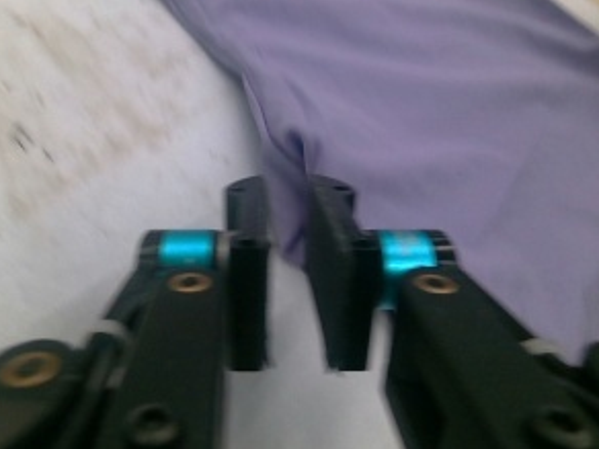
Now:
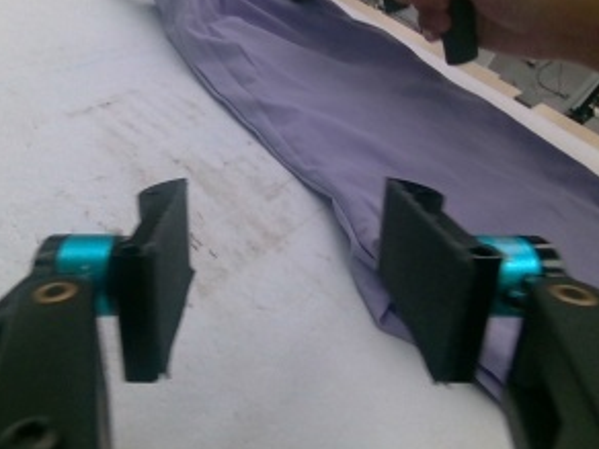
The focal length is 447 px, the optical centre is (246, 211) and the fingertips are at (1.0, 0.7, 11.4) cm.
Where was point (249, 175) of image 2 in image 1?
[132, 44]
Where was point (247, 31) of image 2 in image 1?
out of view
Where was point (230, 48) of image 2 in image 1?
out of view
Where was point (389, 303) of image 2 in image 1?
[300, 229]
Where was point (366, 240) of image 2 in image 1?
[279, 132]
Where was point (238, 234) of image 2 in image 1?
[96, 126]
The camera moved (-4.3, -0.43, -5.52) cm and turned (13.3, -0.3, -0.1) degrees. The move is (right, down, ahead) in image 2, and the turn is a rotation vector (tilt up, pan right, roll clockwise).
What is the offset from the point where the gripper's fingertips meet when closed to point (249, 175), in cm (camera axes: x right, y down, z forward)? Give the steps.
In image 1: (132, 44)
Lens distortion: small
With the camera's turn undone = (132, 44) rotated by (-13.3, 0.3, 0.1) degrees = (141, 155)
Disparity in x = 141 − 249 = -108 px
Pixels from centre = 141 − 246 = -105 px
Depth = (focal length × move right − pixels from centre × move ahead) / disparity = (447 × (-4.3) − (-105) × (-5.52)) / (-108) = (-1922.1 − 579.6) / (-108) = -2501.7 / (-108) = 23.2 cm
Right of the camera = (x − centre x) × depth / focal length = (249 − 246) × 23.2 / 447 = 0.2 cm
Down from the camera = (y − centre y) × depth / focal length = (175 − 211) × 23.2 / 447 = -1.9 cm
From the fingertips = (right, down, depth) − fingertips = (0.2, -1.9, 23.2) − (1.0, 0.7, 11.4) = (-0.8, -2.6, 11.8) cm
Would the fingertips close on that exact spot? no
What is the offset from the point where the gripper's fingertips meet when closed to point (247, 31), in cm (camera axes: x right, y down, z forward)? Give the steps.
In image 1: out of view, so can't triangulate
Depth ≈ 32.5 cm
Right of the camera = (x − centre x) × depth / focal length = (247 − 246) × 32.5 / 447 = 0.1 cm
Down from the camera = (y − centre y) × depth / focal length = (31 − 211) × 32.5 / 447 = -13.1 cm
From the fingertips = (right, down, depth) − fingertips = (0.1, -13.1, 32.5) − (1.0, 0.7, 11.4) = (-0.9, -13.8, 21.1) cm
Would the fingertips close on that exact spot? no
